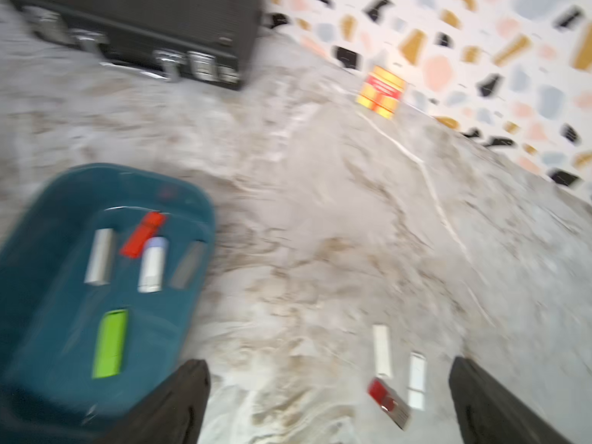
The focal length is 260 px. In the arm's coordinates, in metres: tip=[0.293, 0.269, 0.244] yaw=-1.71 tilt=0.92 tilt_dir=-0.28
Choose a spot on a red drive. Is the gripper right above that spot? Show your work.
Red drive: pixel (383, 394)
Where the gripper would land: (296, 361)
Offset right in the picture ≈ 0.107 m
Offset up in the picture ≈ -0.033 m
Picture right, in the arm's axes = (cos(yaw), sin(yaw)) = (cos(-1.71), sin(-1.71)) = (-0.139, -0.990)
Picture up, in the arm's axes = (-sin(yaw), cos(yaw)) = (0.990, -0.139)
Move = offset right · picture right + offset up · picture up = 0.107 · (-0.139, -0.990) + (-0.033) · (0.990, -0.139) = (-0.048, -0.101) m
Target = tip + move = (0.293, 0.269) + (-0.048, -0.101) = (0.245, 0.168) m
Distance to move = √((-0.048)² + (-0.101)²) = 0.112 m
Lined up (within 0.02 m)? 0.112 ≥ 0.02, so no
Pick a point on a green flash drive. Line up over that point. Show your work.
Green flash drive: pixel (111, 333)
Where the gripper would land: (296, 361)
Offset right in the picture ≈ -0.196 m
Offset up in the picture ≈ 0.023 m
Picture right, in the arm's axes = (cos(yaw), sin(yaw)) = (cos(-1.71), sin(-1.71)) = (-0.139, -0.990)
Picture up, in the arm's axes = (-sin(yaw), cos(yaw)) = (0.990, -0.139)
Move = offset right · picture right + offset up · picture up = -0.196 · (-0.139, -0.990) + 0.023 · (0.990, -0.139) = (0.050, 0.191) m
Target = tip + move = (0.293, 0.269) + (0.050, 0.191) = (0.343, 0.460) m
Distance to move = √(0.050² + 0.191²) = 0.197 m
Lined up before moving (within 0.02 m)? 0.197 ≥ 0.02, so no
